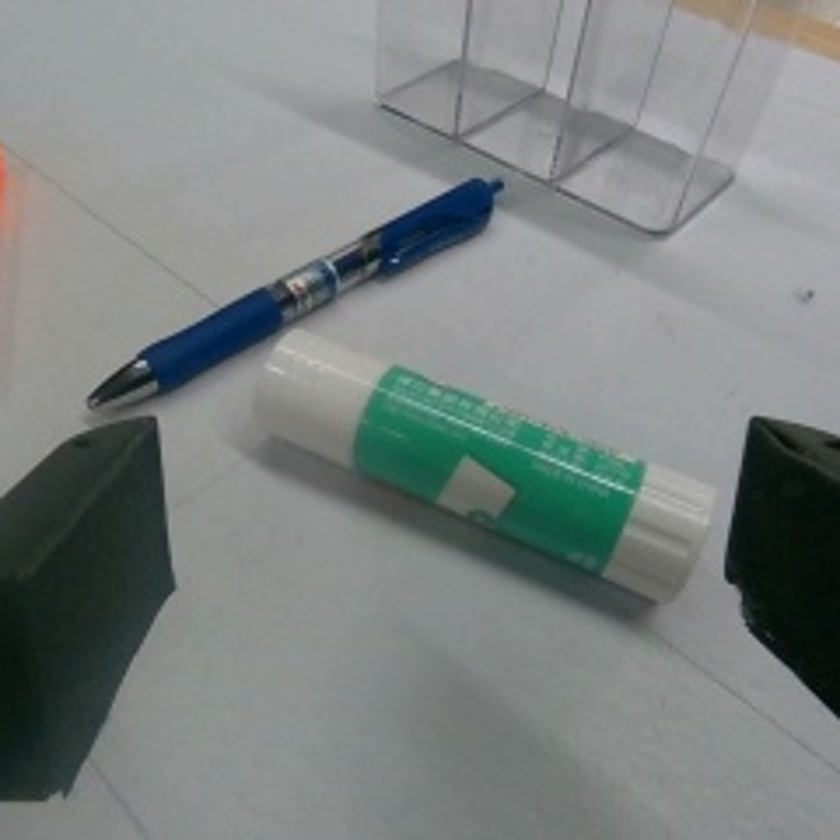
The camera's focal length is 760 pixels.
physical length of the glue stick at (600, 509) (inches): 3.9
real distance the pen at (435, 225) to the glue stick at (600, 509) (inches): 4.5
the glue stick at (600, 509) grip opening (inches): 0.9
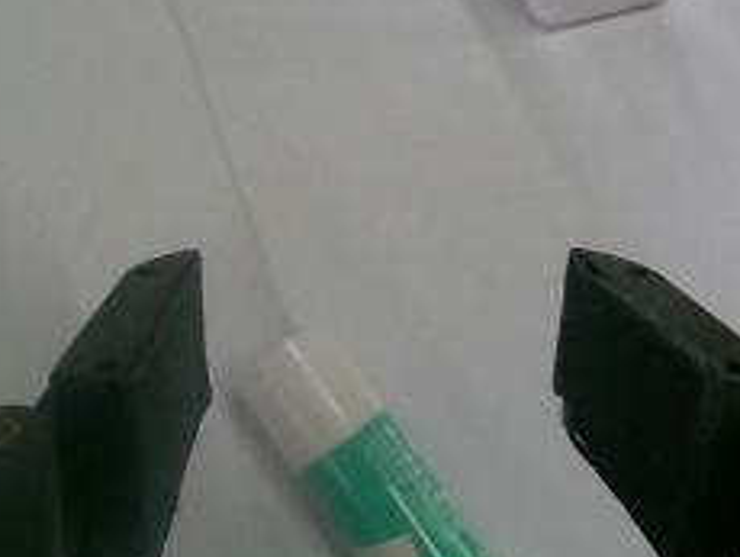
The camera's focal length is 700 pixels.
the white cap grip opening (inches): 1.0
